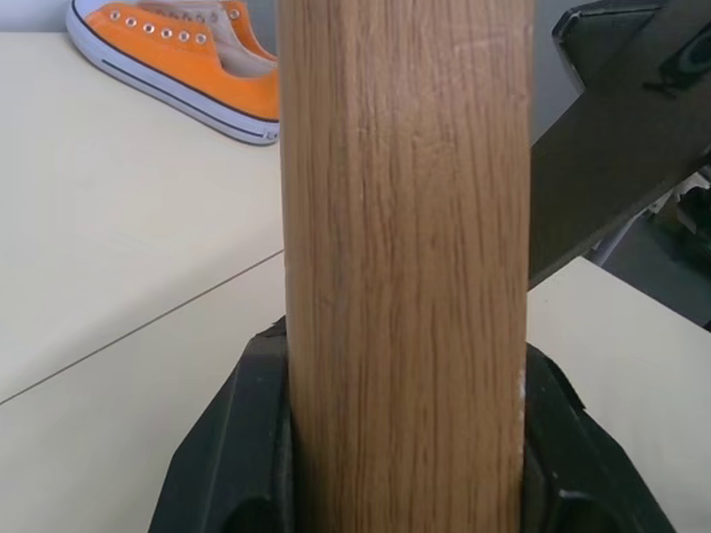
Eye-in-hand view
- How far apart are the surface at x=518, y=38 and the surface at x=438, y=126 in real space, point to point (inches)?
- Approximately 0.6 inches
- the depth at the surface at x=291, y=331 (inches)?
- Approximately 2.7 inches
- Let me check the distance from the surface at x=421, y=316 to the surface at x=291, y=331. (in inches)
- Approximately 0.7 inches
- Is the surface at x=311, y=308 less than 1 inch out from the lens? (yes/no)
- No
